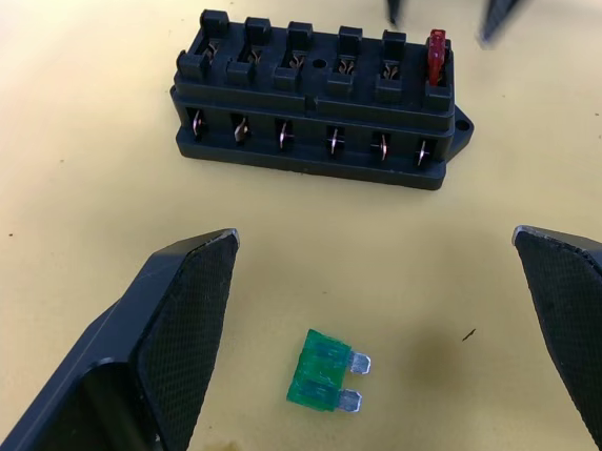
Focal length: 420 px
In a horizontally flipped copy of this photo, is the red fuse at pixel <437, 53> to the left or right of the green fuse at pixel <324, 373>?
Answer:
left
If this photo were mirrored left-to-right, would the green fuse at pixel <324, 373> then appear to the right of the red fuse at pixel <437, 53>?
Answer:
yes
